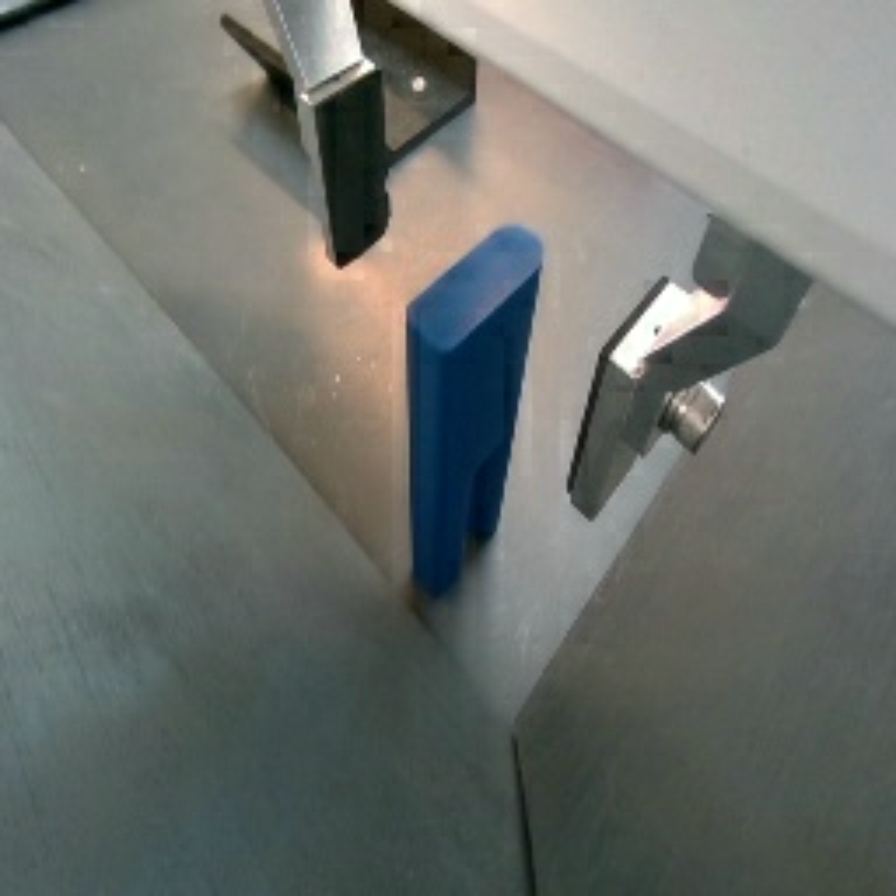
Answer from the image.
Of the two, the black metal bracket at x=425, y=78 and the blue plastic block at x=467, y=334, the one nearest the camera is the blue plastic block.
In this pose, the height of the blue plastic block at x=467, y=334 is 10.0 centimeters.
